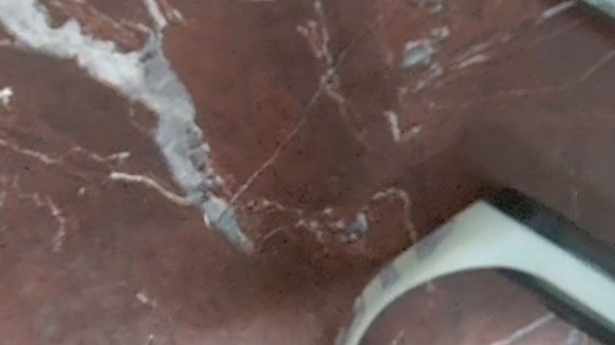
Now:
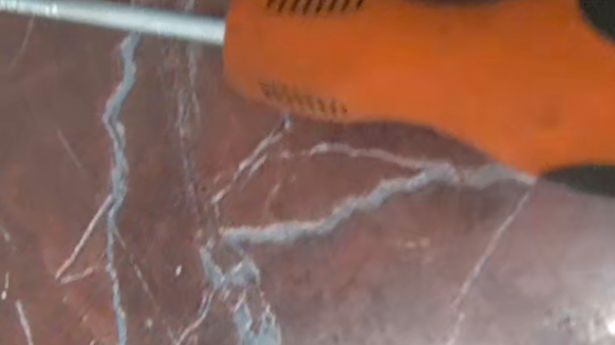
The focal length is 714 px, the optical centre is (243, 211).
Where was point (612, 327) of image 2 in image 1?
out of view
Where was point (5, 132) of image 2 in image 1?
[501, 163]
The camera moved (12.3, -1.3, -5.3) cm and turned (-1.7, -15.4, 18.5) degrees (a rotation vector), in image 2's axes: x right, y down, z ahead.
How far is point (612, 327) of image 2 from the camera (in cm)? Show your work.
Same point in image 1: out of view, so can't triangulate
Depth by eye ≈ 13.6 cm
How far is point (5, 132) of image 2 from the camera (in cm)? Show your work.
Same point in image 1: (501, 163)
Lens distortion: small
Without the rotation = (501, 163) rotated by (1.7, 15.4, -18.5) degrees = (707, 8)
Disparity in x = 707 - 5 = 702 px
Pixels from centre = 707 - 243 = 464 px
Depth = (focal length · move right - pixels from centre · move ahead) / disparity = (714 · 12.3 - 464 · (-5.3)) / 702 = (8782.2 - (-2459.2)) / 702 = 11241.4 / 702 = 16.0 cm
